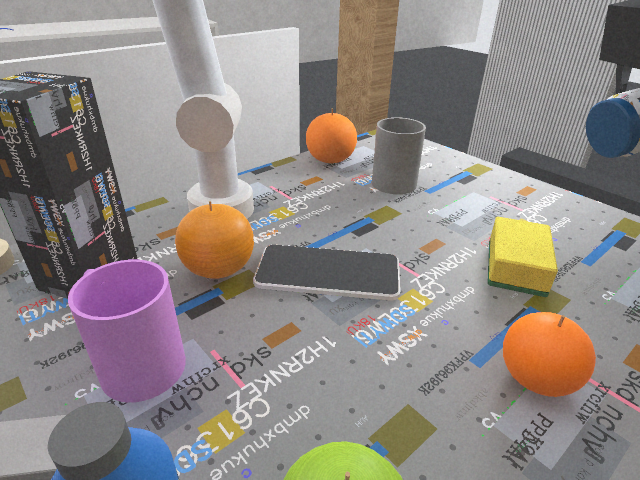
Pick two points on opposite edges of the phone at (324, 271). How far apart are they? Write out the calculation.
True size ≈ 15.5 cm
Edge pixels: (258, 265), (399, 278)
Size in the image = √((399 - 258)² + (278 - 265)²) = 142 px
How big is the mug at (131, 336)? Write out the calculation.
True size ≈ 11.3 cm
Edge pixels: (109, 263), (150, 398)
Size in the image = √((150 - 109)² + (398 - 263)²) = 141 px
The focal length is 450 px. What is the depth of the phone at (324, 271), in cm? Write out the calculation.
Depth = focal length · true size / size in the image = 450 · 15.5 / 142 = 49.1 cm
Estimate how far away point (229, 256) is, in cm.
45.0
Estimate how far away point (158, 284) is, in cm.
36.9
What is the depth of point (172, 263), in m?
0.51
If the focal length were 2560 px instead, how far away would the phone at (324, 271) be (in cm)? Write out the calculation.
Depth = focal length · true size / size in the image = 2560 · 15.5 / 142 = 279.4 cm
